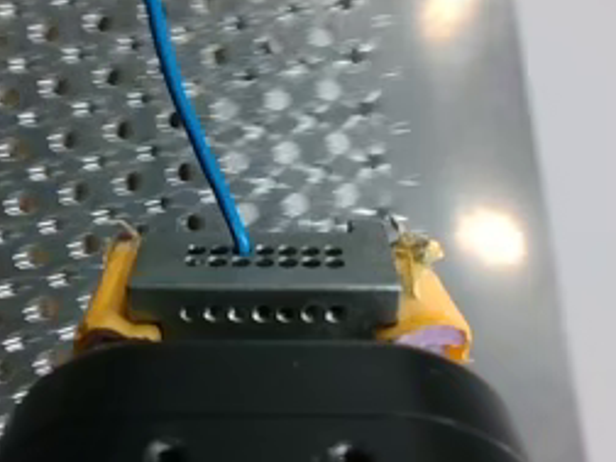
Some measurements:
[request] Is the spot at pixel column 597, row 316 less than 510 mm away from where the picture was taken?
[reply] Yes
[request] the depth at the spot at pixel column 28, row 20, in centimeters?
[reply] About 26.4 cm
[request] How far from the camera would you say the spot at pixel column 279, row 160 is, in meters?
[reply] About 0.274 m
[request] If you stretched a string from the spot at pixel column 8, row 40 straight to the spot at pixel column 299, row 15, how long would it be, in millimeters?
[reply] About 108 mm
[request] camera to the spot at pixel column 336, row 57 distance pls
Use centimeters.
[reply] About 27.5 cm
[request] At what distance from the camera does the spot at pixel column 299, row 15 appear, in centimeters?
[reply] About 27.3 cm
